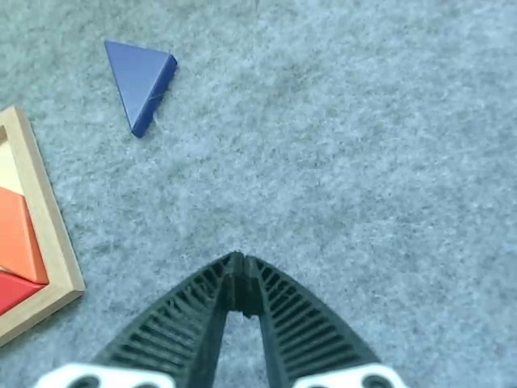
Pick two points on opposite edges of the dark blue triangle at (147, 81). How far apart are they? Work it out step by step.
Physical size ≈ 3.1 cm
Opposite edges: (118, 90), (175, 73)
Apparent size = √((175 − 118)² + (90 − 73)²) = 59 px
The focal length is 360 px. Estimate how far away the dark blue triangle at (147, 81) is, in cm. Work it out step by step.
Distance from the camera = focal length × physical size ÷ apparent size = 360 × 3.1 ÷ 59 = 18.9 cm
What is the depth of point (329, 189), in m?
0.158
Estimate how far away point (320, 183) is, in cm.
16.0
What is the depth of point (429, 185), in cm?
14.9
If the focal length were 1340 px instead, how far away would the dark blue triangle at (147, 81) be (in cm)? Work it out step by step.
Distance from the camera = focal length × physical size ÷ apparent size = 1340 × 3.1 ÷ 59 = 70.4 cm
